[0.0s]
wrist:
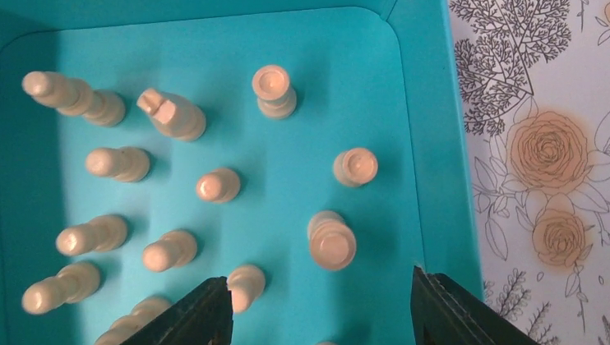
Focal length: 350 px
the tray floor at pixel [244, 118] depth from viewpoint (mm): 160
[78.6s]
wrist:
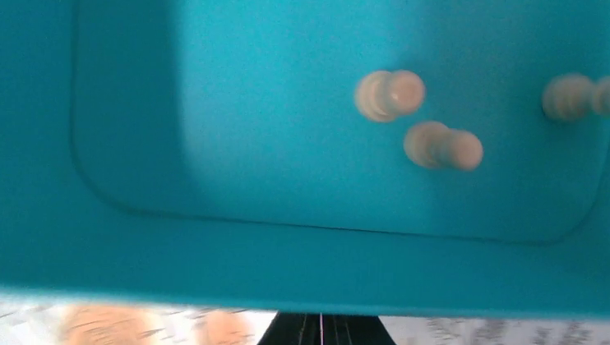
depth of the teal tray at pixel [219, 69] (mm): 123
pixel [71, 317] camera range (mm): 120
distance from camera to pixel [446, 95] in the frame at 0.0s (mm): 110
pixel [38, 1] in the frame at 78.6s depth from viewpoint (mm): 111
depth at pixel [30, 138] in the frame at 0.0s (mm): 160
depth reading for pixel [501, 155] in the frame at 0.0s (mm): 162
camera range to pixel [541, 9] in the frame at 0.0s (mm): 164
